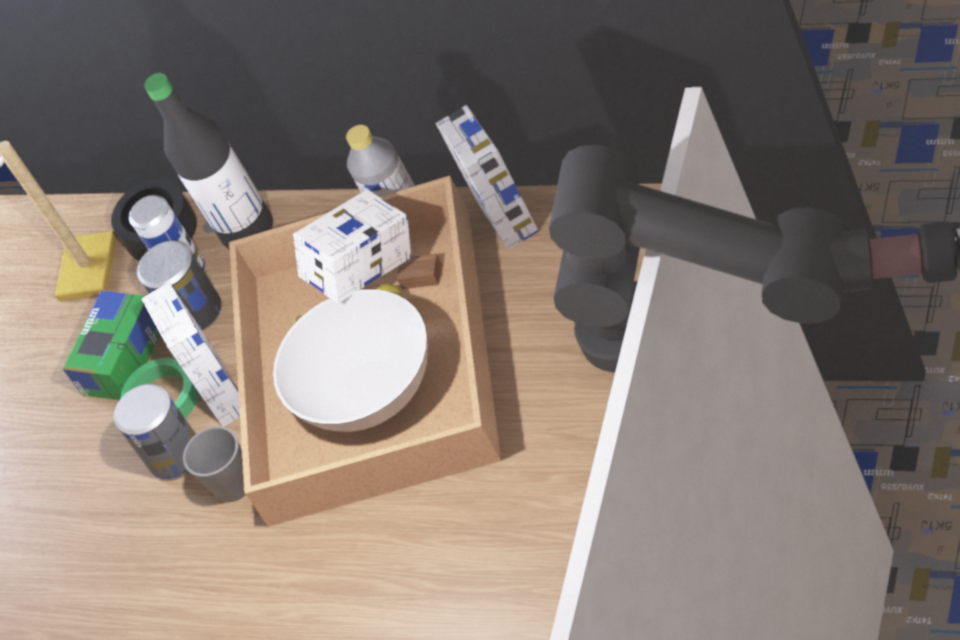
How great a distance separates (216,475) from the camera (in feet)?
12.178

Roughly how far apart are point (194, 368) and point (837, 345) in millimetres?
1243

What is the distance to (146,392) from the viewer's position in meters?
3.774

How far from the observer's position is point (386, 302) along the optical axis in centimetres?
379.8

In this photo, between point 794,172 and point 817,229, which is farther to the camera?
point 794,172

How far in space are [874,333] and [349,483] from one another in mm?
1180

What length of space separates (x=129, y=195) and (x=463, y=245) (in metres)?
0.515

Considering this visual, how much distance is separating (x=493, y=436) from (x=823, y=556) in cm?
69.1

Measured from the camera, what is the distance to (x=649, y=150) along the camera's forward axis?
14.203 ft

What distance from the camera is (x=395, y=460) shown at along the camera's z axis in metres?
3.654

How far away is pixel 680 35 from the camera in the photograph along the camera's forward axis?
4.101m

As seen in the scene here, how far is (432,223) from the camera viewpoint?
392.7 cm

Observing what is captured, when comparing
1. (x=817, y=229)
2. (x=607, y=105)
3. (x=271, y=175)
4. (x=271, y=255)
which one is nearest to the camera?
(x=817, y=229)

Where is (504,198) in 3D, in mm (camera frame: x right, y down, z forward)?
(30, -151, 3805)

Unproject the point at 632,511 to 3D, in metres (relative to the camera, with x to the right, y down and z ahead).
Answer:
(0.172, 0.217, 3.471)

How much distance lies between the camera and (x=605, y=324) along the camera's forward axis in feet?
11.913

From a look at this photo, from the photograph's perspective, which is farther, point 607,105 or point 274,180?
point 274,180
